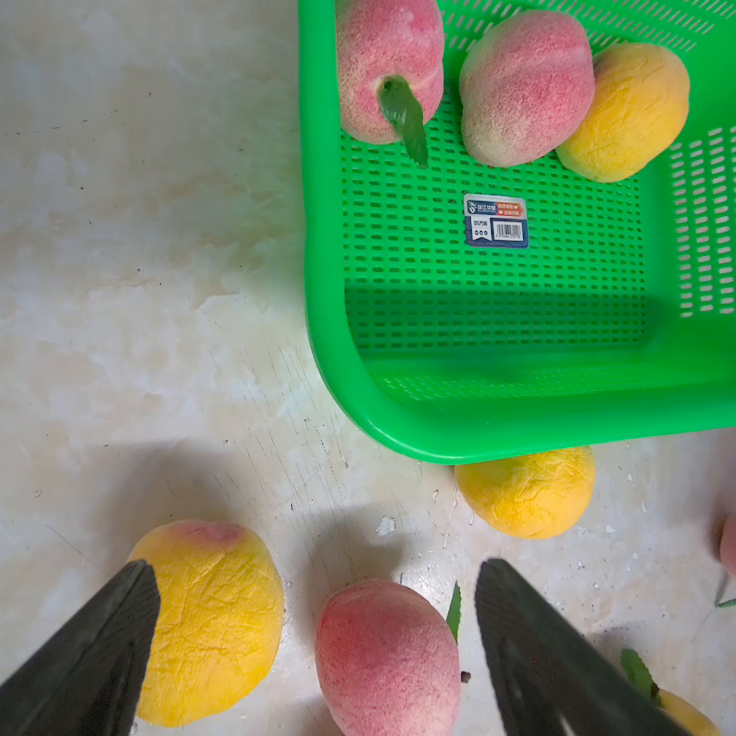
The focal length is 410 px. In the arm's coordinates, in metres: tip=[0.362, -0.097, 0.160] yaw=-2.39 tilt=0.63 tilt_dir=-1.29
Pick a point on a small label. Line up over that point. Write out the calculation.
Small label: pixel (495, 221)
Going straight down, the gripper lands at: (230, 473)
Error right in the image ≈ 0.179 m
Error up in the image ≈ 0.153 m
Image right, in the arm's axes = (cos(yaw), sin(yaw)) = (cos(-2.39), sin(-2.39)) = (-0.731, -0.683)
Image up, in the arm's axes = (-sin(yaw), cos(yaw)) = (0.683, -0.731)
Move = error right × image right + error up × image up = 0.179 × (-0.731, -0.683) + 0.153 × (0.683, -0.731) = (-0.026, -0.234) m
New position = tip + move = (0.362, -0.097) + (-0.026, -0.234) = (0.336, -0.331) m
Distance to move = √((-0.026)² + (-0.234)²) = 0.235 m
Lined up before moving (within 0.02 m)? 0.235 ≥ 0.02, so no
